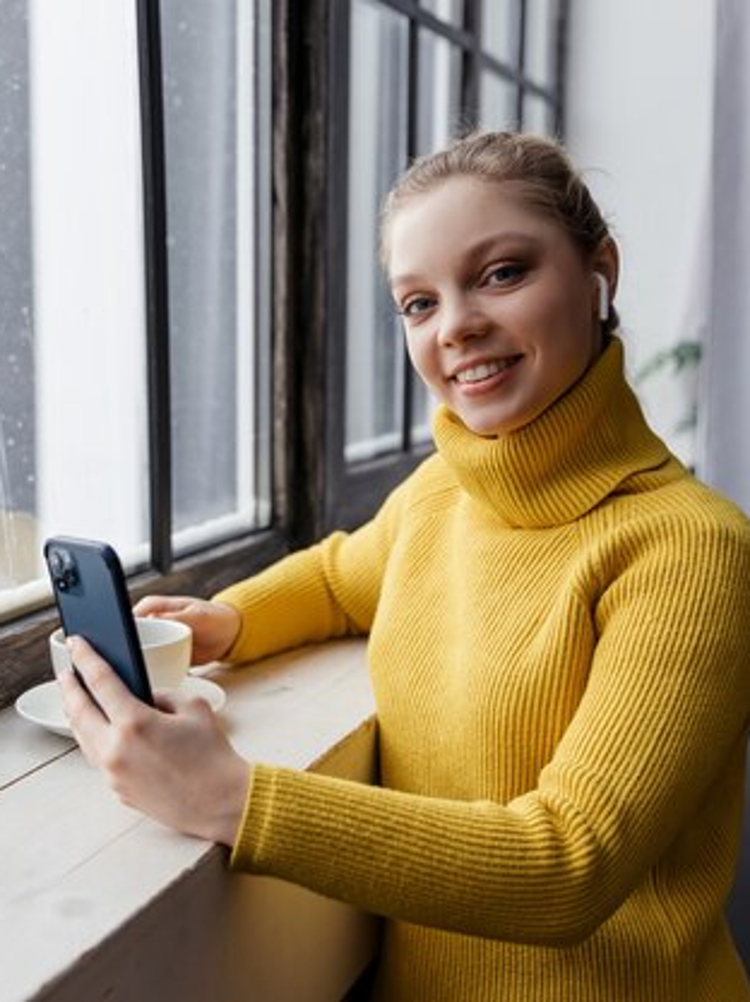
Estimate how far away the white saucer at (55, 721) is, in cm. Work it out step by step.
Edges: (15, 711), (226, 702)
True size ≈ 16.6 cm
Size in the image = √((226 - 15)² + (711 - 702)²) = 211 px
Focal length ≈ 1320 px
Depth = focal length · true size / size in the image = 1320 · 16.6 / 211 = 103.8 cm
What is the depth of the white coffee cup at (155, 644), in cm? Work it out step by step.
Edges: (50, 655), (191, 655)
True size ≈ 10.8 cm
Size in the image = 191 - 50 = 141 px
Depth = focal length · true size / size in the image = 1320 · 10.8 / 141 = 101.1 cm
